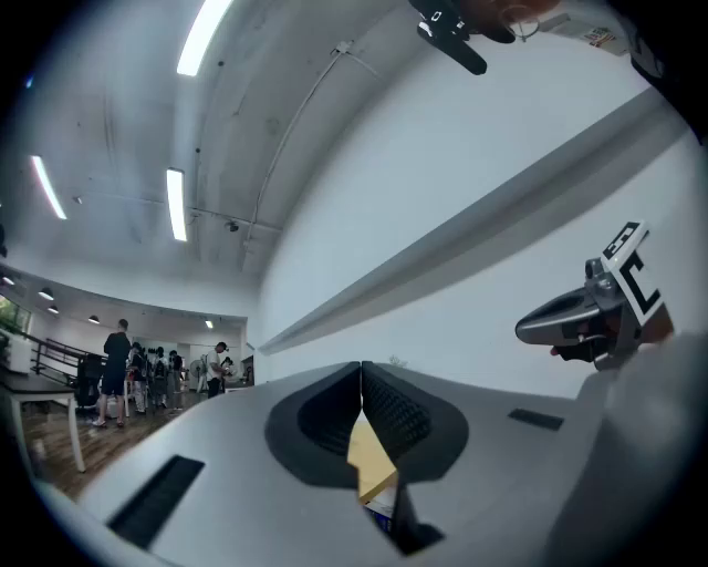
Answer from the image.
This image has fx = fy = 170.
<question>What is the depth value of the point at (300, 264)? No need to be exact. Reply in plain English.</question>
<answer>Depth: 5 ft.</answer>
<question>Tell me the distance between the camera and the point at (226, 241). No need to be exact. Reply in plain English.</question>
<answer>I'd estimate 8 ft.</answer>
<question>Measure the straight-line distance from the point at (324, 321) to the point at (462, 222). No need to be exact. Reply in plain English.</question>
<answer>My estimate is 4 ft.</answer>
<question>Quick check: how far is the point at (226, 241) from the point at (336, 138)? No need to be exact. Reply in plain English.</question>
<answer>Around 8 ft, point to point.</answer>
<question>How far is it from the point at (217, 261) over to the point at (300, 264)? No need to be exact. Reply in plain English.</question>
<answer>I'd say 9 ft.</answer>
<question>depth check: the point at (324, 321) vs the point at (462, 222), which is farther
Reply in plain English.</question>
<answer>The more distant is the point at (324, 321).</answer>
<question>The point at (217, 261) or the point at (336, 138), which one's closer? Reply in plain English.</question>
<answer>The point at (336, 138) is nearer the lens.</answer>
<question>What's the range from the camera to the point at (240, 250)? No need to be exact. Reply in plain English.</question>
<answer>It's 9 ft away.</answer>
